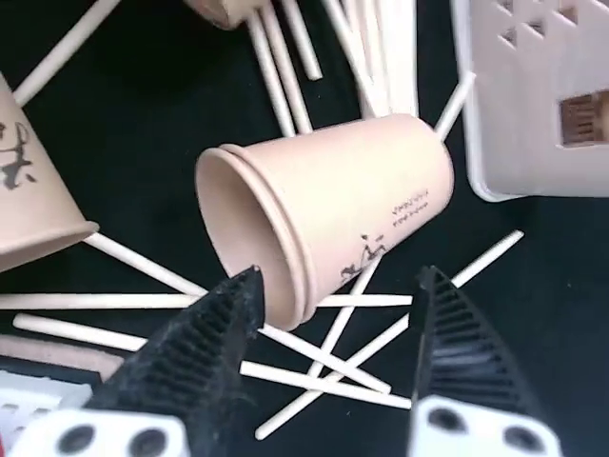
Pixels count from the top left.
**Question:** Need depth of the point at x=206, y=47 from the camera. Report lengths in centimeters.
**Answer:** 19.2 cm

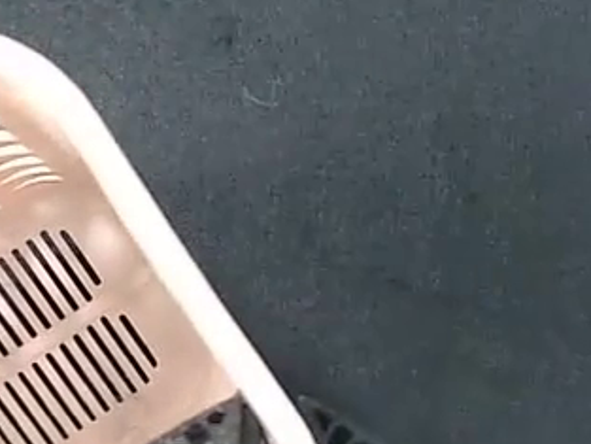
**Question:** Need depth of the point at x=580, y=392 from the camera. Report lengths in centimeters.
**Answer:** 23.0 cm

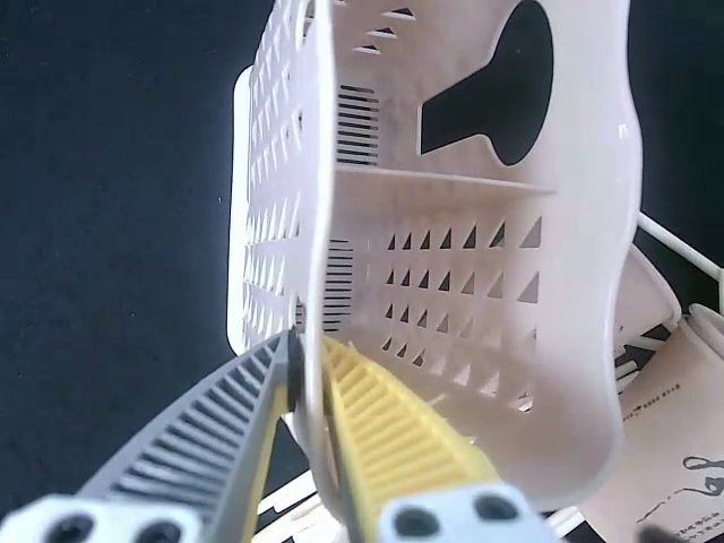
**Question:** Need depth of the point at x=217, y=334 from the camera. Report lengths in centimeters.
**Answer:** 28.2 cm

